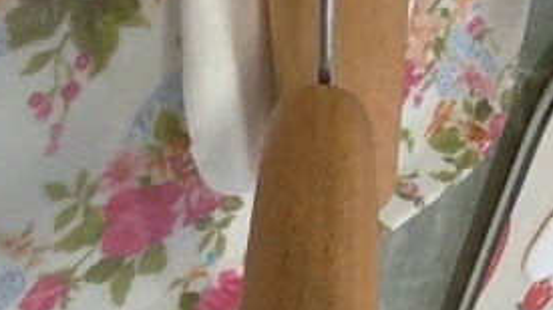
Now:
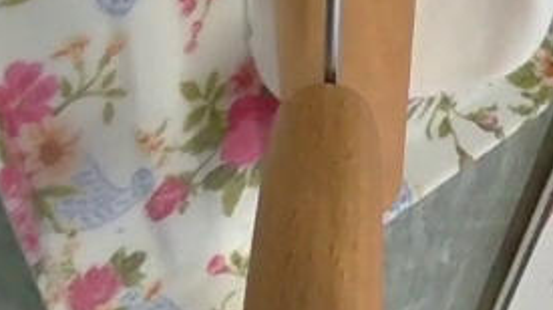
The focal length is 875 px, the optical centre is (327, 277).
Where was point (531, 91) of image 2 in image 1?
[454, 156]
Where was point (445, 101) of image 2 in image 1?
hidden
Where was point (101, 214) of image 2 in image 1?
out of view
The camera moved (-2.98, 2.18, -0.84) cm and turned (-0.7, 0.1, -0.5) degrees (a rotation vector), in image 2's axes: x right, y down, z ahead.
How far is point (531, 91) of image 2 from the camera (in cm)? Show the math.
Match in image 1: (454, 156)
Lens distortion: small
Without the rotation = (454, 156) rotated by (0.7, -0.1, 0.5) degrees = (454, 146)
Disparity in x = 454 - 531 = -77 px
Pixels from centre = 454 - 327 = 127 px
Depth = (focal length * move right - pixels from centre * move ahead) / disparity = (875 * (-2.98) - 127 * (-0.84)) / (-77) = (-2607.5 - (-106.68)) / (-77) = -2500.82 / (-77) = 32.5 cm
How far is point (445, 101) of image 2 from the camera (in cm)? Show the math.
Match in image 1: hidden, so can't triangulate
Depth: about 30.0 cm
